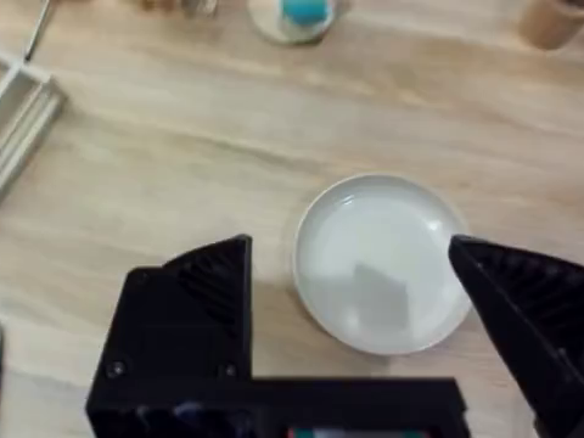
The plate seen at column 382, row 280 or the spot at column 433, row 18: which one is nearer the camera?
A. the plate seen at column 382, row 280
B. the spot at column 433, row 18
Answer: A
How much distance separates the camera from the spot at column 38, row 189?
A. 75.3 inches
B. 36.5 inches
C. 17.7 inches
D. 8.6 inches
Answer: C
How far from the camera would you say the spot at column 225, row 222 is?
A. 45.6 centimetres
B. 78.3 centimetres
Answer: A
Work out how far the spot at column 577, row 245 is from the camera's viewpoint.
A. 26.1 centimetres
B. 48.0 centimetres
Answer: B
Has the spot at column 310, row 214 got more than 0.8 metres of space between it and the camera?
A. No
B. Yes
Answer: A
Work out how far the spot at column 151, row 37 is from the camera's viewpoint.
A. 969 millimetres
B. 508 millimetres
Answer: B
